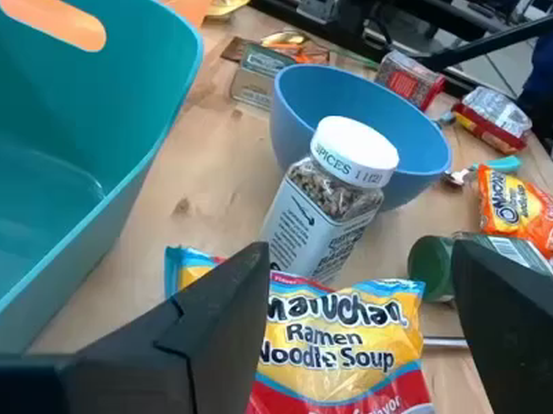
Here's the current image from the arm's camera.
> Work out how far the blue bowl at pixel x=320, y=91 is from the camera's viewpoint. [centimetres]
~39.8 cm
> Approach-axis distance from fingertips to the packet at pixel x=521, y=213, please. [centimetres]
~27.3 cm
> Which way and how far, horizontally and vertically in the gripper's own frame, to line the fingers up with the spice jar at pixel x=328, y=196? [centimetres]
0.7 cm to the left, 2.7 cm down
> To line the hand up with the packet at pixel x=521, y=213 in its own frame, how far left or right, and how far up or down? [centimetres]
16.9 cm to the right, 10.9 cm down
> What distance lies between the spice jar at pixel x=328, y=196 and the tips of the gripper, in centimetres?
~11.0 cm
